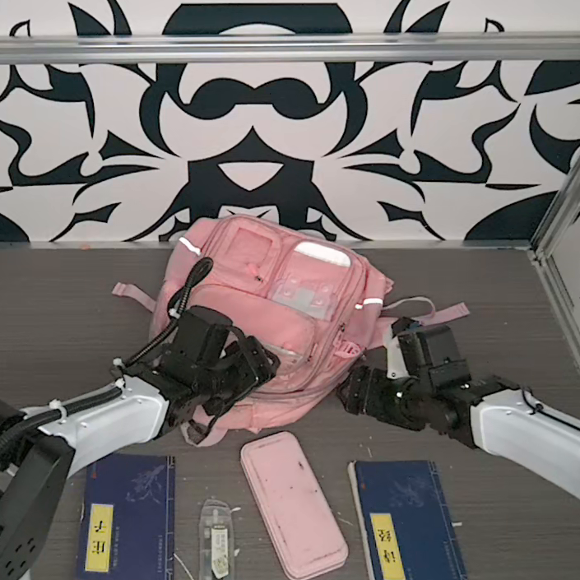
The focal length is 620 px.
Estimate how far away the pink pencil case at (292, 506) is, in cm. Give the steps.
Endpoints: (255, 433), (328, 579)
Physical span ≈ 22.4 cm
Span in the image = √((328 - 255)² + (579 - 433)²) = 163 px
Depth = focal length · physical span / span in the image = 620 · 22.4 / 163 = 85.2 cm
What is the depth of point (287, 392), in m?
0.975
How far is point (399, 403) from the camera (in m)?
0.802
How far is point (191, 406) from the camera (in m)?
0.725
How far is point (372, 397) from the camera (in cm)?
83.7
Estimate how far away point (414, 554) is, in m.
0.854
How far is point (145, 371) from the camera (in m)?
0.707
